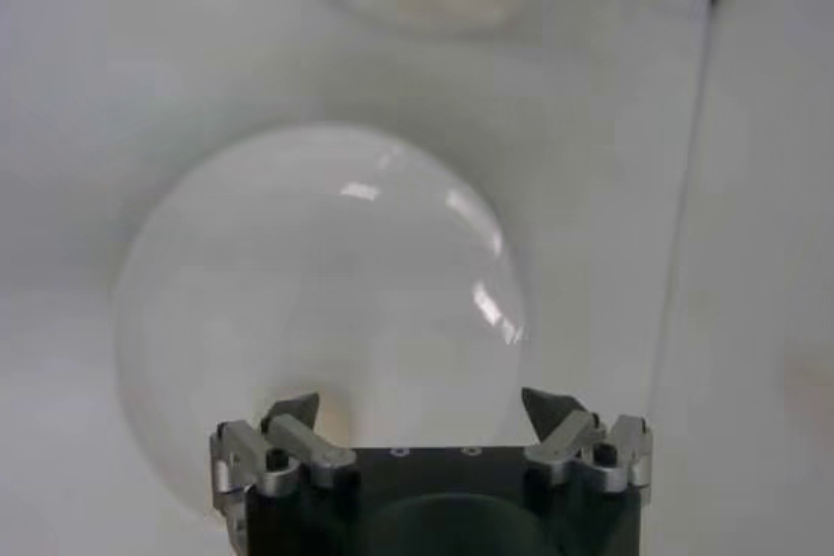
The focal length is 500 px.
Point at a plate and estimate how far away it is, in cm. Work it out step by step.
Location: (321, 286)
Endpoints: (115, 341), (510, 260)
Size in pixels = sqrt((510 - 115)**2 + (341 - 260)**2) = 403 px
True size ~ 30.1 cm
Depth = focal length * true size / size in pixels = 500 * 30.1 / 403 = 37.3 cm
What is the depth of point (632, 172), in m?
0.475
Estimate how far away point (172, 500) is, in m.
0.362
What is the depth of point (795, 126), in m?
0.424
